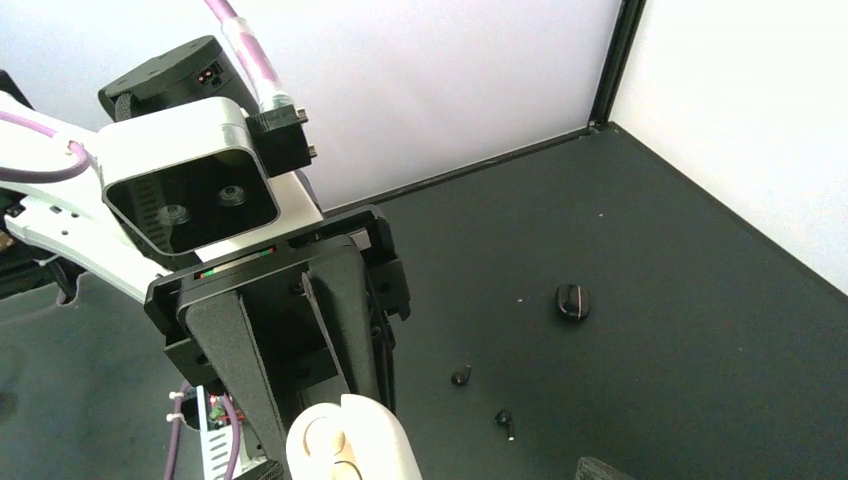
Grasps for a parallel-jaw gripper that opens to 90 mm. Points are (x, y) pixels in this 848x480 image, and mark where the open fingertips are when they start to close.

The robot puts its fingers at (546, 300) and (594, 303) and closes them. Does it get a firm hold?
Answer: Yes

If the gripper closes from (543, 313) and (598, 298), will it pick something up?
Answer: Yes

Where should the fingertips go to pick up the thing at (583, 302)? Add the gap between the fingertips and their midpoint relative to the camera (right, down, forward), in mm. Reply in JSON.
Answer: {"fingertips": [[546, 302], [593, 309]], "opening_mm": 63, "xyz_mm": [207, 89, 595]}

